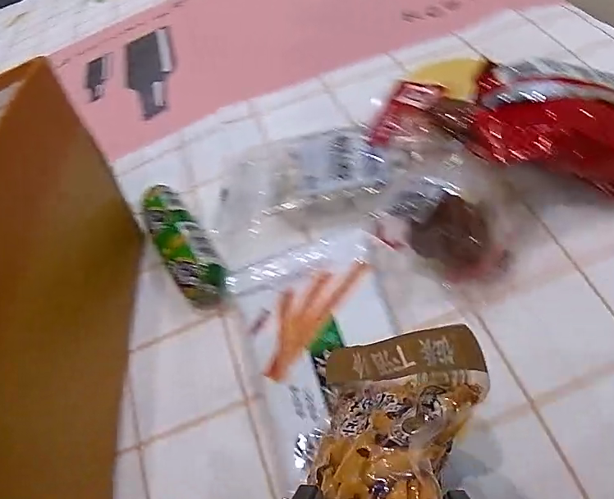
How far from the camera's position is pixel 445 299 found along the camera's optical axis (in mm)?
235

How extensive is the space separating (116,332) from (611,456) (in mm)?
202

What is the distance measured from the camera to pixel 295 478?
19.9 cm

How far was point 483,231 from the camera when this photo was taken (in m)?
0.222

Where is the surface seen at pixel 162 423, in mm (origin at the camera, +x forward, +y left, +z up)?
(231, 58, -67)

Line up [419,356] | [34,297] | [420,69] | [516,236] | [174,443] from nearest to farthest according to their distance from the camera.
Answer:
[419,356]
[34,297]
[174,443]
[516,236]
[420,69]

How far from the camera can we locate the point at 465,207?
8.61 inches

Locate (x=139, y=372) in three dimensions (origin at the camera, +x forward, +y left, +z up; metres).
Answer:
(0.253, 0.073, -0.050)

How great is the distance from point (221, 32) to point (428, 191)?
0.327m

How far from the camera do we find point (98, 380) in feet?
0.750

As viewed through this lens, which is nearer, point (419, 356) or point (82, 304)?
point (419, 356)

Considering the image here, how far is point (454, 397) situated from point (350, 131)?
7.13 inches

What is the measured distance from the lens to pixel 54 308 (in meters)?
0.210

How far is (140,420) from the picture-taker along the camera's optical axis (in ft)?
0.770

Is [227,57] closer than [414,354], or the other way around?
[414,354]

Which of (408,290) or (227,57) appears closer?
(408,290)

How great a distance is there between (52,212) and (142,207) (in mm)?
84

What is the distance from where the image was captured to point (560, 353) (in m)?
0.205

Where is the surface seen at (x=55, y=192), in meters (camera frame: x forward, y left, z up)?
(0.230, 0.100, 0.026)

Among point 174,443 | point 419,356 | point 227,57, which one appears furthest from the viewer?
point 227,57

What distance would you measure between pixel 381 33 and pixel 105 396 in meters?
0.302

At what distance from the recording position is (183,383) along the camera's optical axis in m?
0.241

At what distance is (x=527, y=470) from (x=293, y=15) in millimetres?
396
